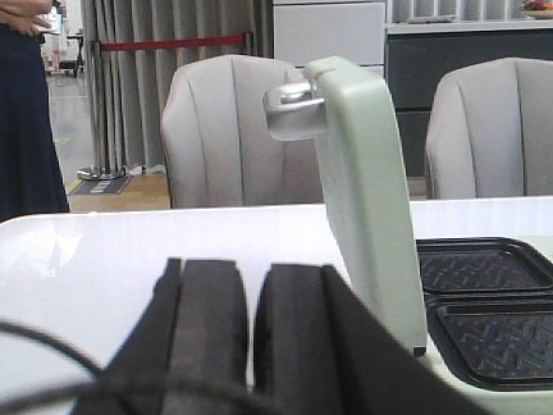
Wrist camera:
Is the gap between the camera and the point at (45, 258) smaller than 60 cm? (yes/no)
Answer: No
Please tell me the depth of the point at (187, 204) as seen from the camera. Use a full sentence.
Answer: The point at (187, 204) is at a depth of 166.3 cm.
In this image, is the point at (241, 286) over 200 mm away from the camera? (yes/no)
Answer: No
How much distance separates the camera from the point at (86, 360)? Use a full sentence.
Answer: The point at (86, 360) has a depth from the camera of 8.9 cm.
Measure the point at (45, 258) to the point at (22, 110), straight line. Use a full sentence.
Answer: The distance separating the point at (45, 258) and the point at (22, 110) is roughly 144.7 cm.
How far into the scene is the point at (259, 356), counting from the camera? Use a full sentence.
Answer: The point at (259, 356) has a depth from the camera of 9.8 cm.
